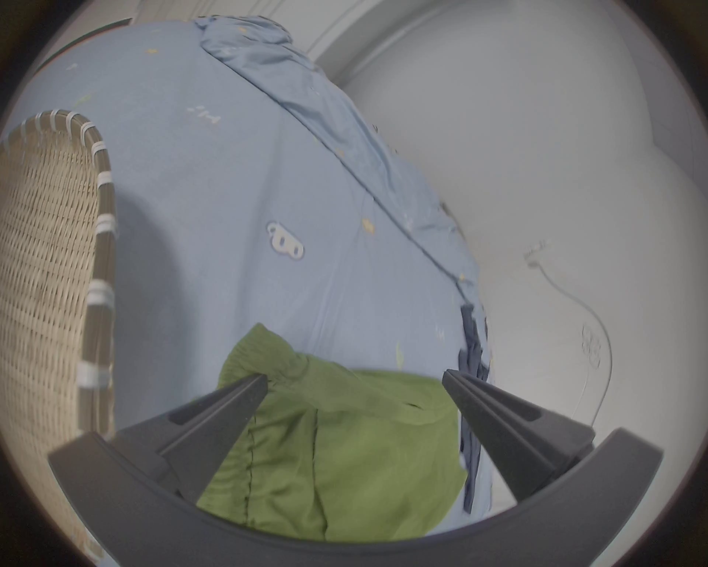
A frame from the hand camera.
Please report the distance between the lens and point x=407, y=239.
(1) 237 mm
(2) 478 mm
2
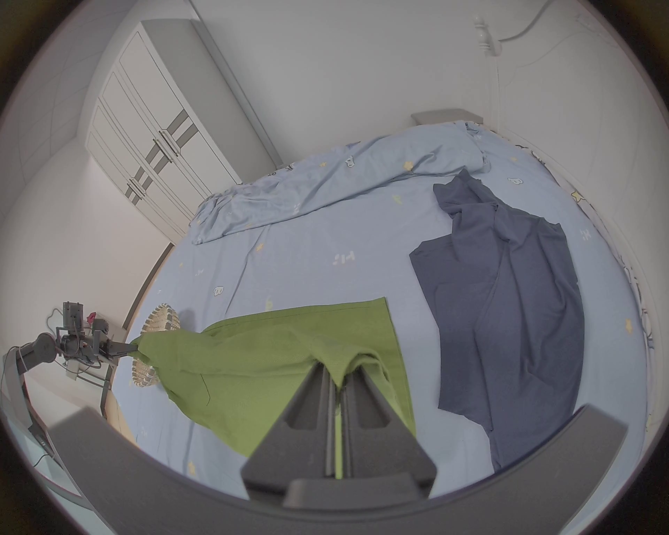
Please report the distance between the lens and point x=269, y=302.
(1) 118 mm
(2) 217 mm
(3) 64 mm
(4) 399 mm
4
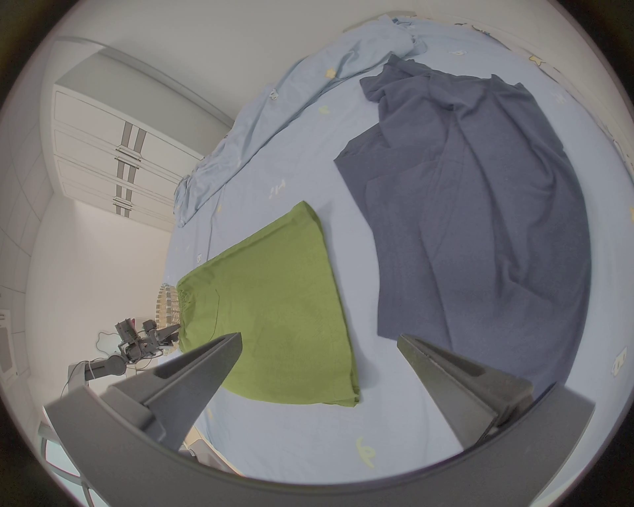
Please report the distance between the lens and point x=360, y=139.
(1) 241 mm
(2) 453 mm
1
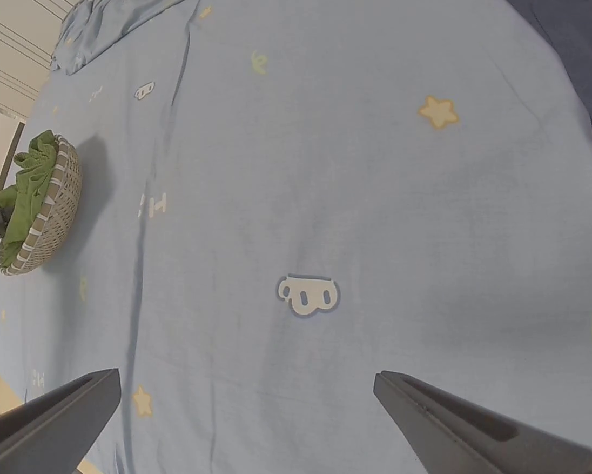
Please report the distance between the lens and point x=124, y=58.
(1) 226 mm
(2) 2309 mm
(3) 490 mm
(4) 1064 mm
3
